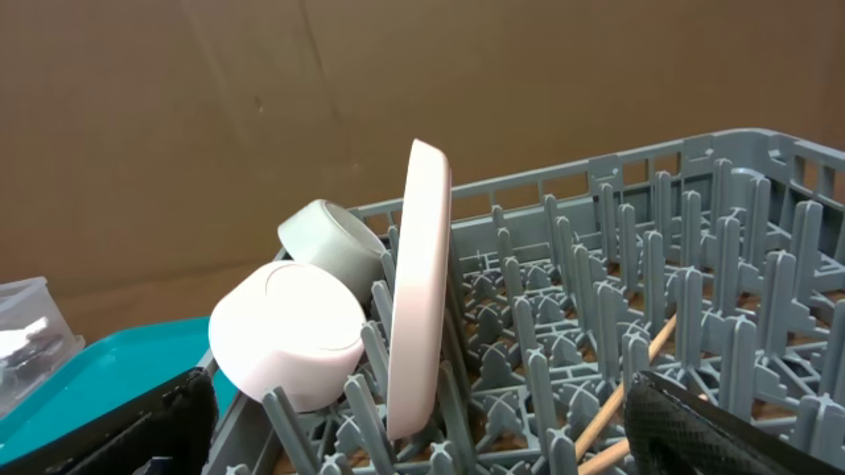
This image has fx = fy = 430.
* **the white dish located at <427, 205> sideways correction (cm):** right: 0.3
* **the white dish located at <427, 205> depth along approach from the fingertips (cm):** 12.1
